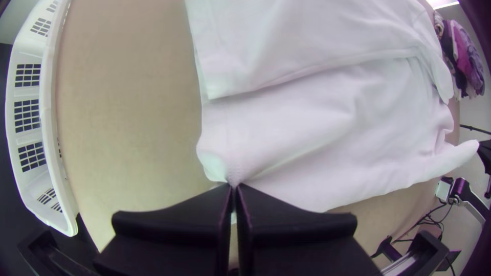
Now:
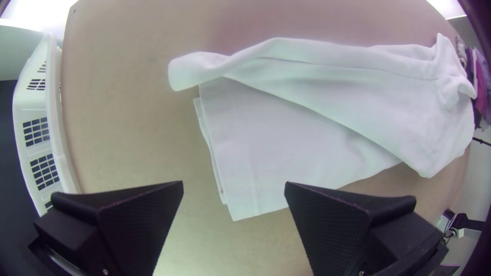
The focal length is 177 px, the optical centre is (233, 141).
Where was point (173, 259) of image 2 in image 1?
[123, 156]
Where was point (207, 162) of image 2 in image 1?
[182, 20]
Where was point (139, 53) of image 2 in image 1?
out of view
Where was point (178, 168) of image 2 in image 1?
[154, 28]
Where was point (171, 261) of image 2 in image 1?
[121, 161]
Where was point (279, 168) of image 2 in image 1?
[245, 16]
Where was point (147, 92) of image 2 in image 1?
out of view
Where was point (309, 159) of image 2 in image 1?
[273, 11]
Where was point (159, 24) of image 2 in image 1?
out of view
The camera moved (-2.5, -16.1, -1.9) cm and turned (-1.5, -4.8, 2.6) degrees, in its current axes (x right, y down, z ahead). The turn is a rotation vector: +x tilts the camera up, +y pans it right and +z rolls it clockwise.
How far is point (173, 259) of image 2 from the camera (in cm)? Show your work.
Same point in image 1: (123, 156)
Lens distortion: too large to triangulate
Depth ≈ 21.5 cm
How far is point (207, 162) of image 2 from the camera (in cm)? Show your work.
Same point in image 1: (182, 20)
Lens distortion: too large to triangulate
Depth ≈ 18.1 cm
